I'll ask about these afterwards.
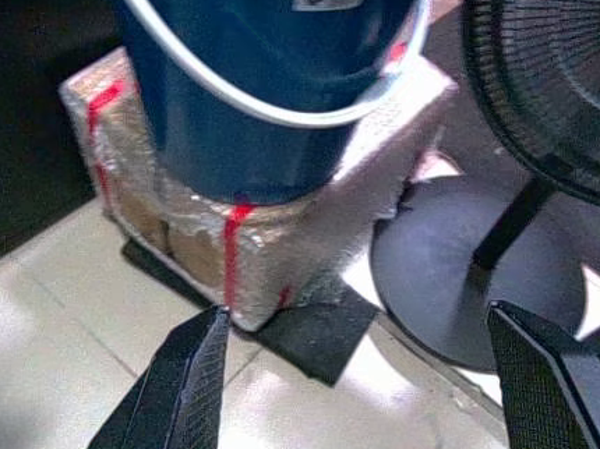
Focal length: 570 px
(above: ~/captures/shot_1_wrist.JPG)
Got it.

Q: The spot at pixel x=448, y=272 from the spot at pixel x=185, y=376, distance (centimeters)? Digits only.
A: 79.6
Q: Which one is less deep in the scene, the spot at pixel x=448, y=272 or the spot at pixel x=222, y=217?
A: spot at pixel x=222, y=217
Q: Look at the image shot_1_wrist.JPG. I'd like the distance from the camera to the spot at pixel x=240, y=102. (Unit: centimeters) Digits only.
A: 40.8
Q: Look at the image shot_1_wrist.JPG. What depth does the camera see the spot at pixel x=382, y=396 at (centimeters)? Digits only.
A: 78.5
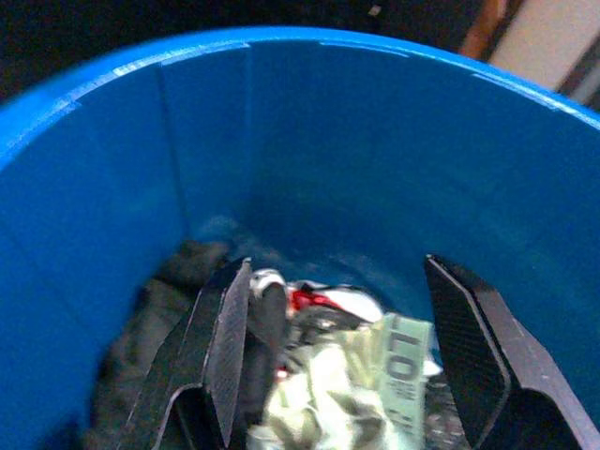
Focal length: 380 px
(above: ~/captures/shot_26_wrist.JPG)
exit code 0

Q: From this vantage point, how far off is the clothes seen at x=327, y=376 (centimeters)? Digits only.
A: 22.0
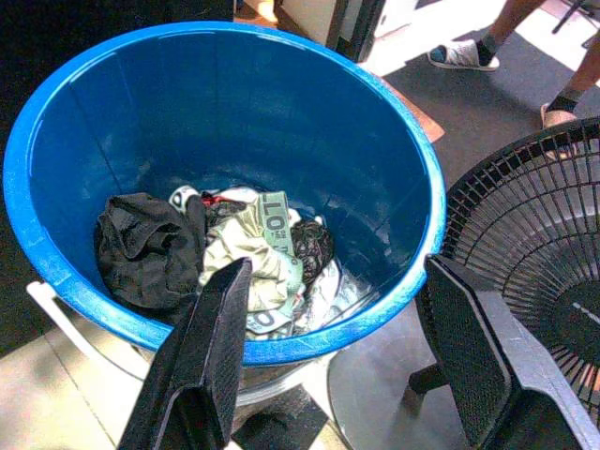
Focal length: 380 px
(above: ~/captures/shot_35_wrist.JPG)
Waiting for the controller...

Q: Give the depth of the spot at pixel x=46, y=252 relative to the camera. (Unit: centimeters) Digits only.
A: 21.2
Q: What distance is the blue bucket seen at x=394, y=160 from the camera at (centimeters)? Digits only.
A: 34.8
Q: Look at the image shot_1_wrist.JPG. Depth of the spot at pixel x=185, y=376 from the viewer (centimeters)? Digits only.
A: 8.2
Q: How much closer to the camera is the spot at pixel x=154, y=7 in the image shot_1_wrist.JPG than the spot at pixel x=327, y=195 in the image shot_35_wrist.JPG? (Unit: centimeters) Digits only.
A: 7.4
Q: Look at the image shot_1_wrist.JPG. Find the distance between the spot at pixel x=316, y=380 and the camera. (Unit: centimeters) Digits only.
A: 78.3
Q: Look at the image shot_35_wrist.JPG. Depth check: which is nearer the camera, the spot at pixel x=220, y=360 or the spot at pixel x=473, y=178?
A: spot at pixel x=220, y=360
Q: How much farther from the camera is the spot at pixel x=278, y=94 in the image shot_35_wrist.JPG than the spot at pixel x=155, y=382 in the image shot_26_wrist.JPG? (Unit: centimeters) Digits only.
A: 33.3
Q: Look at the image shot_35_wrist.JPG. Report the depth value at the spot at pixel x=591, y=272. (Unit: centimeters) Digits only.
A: 31.0
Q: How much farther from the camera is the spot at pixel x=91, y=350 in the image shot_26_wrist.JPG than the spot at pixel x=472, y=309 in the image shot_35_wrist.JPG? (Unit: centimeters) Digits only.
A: 9.0
